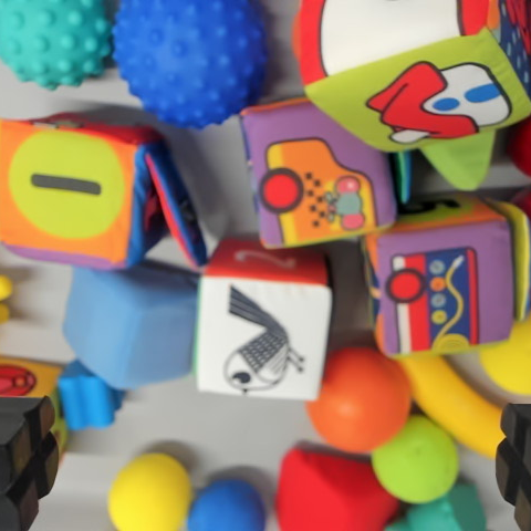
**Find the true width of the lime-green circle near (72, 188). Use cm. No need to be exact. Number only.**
6

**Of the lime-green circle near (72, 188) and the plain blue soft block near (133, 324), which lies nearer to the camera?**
lime-green circle

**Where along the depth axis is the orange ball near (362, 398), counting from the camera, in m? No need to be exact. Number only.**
0.37

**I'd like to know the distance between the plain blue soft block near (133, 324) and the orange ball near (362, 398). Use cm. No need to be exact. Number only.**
16

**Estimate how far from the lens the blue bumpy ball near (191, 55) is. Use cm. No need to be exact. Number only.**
29

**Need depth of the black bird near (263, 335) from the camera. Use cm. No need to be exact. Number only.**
34

